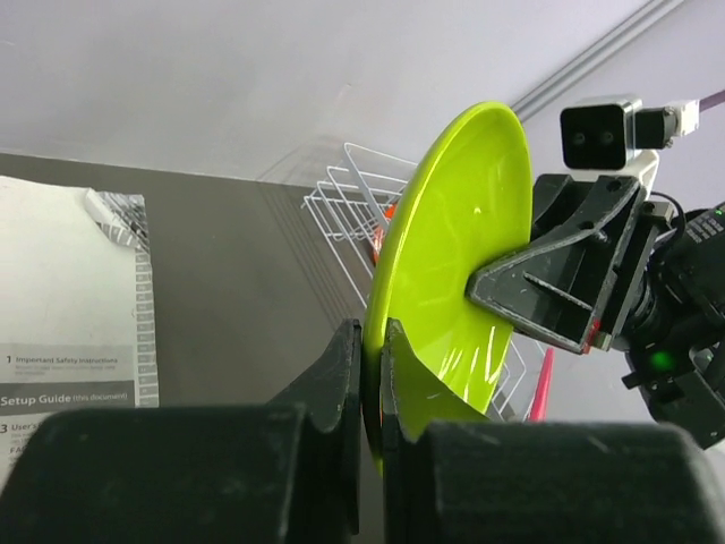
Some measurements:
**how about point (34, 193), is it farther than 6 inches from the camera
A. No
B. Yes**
B

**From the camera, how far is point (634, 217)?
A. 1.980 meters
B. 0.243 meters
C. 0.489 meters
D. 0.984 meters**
B

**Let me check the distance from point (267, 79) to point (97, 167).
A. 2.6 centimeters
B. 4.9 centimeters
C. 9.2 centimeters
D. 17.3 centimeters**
D

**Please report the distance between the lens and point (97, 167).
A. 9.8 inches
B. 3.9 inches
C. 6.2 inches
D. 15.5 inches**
D

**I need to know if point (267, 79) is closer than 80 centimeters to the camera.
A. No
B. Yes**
B

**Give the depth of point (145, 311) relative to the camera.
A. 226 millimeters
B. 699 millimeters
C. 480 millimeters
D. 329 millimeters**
D

